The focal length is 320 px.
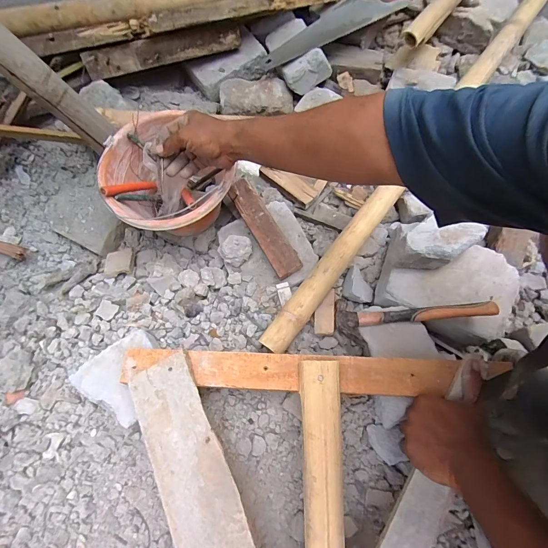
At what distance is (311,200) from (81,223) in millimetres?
539

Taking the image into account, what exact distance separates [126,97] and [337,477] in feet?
3.225

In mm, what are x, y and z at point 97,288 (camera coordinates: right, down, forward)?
(-392, 33, 719)

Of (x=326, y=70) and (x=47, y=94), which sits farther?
(x=326, y=70)

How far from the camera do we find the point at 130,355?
0.541m

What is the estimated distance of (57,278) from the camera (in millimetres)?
725

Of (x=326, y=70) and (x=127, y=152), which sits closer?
(x=127, y=152)

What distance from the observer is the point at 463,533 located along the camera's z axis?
54.4 cm

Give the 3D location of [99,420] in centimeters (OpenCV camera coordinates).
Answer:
(-31.9, 26.7, 59.3)

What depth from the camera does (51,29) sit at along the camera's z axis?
72.4 centimetres

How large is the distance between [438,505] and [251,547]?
0.825 feet

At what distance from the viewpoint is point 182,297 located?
0.688 metres

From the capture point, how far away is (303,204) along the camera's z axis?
0.781 m

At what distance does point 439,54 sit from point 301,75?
41.5 cm

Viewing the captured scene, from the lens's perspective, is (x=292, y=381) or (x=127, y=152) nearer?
(x=292, y=381)

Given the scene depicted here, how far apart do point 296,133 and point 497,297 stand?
1.707 feet

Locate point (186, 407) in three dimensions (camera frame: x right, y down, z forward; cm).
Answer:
(-13.2, 20.1, 48.8)

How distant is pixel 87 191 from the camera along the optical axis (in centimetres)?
77.3

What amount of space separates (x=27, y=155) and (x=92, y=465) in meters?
0.784

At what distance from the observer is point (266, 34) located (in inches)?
35.87

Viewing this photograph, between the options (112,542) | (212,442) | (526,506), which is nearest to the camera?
(526,506)

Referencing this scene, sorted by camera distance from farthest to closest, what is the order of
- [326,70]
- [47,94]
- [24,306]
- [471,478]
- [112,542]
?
1. [326,70]
2. [24,306]
3. [47,94]
4. [112,542]
5. [471,478]

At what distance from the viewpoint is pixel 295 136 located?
42.3cm
